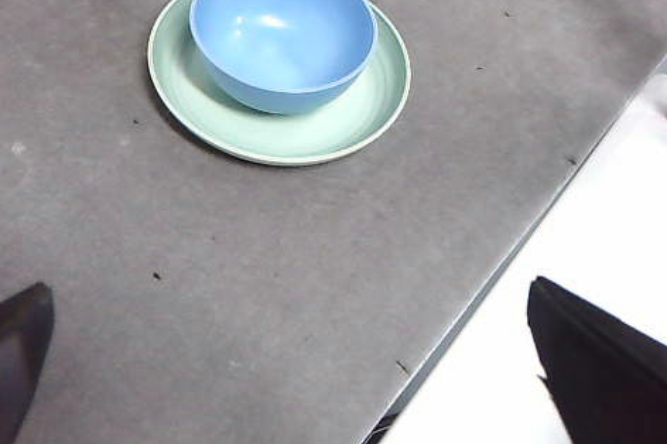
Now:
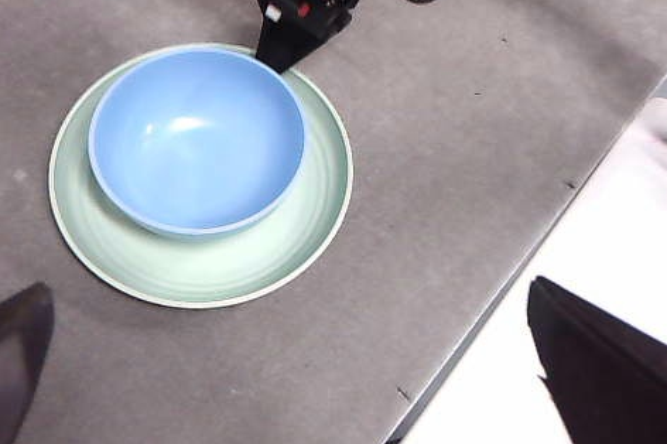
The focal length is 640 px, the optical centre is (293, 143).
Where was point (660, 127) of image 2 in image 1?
[663, 104]
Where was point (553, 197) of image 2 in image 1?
[554, 173]
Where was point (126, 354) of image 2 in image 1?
[126, 326]
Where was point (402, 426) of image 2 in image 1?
[400, 399]
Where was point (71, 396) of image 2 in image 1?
[71, 368]
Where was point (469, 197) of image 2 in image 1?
[470, 172]
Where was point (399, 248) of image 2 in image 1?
[399, 223]
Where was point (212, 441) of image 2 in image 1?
[212, 413]
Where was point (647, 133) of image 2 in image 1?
[650, 109]
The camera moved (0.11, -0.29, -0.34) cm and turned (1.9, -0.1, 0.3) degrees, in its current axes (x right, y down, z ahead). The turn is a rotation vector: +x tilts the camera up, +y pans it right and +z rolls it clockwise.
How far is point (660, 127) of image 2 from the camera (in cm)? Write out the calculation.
In image 1: (663, 104)
Lens distortion: small
Corrected for the turn = (663, 104) rotated by (-1.9, 0.1, -0.3) degrees = (664, 123)
Parallax in x = 664 − 660 = 4 px, too small to triangulate
Depth ≈ 54.5 cm
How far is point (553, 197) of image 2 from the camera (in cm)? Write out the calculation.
In image 1: (554, 173)
Lens distortion: small
Corrected for the turn = (554, 173) rotated by (-1.9, 0.1, -0.3) degrees = (556, 193)
Parallax in y = 193 − 197 = -4 px, too small to triangulate
Depth ≈ 48.9 cm
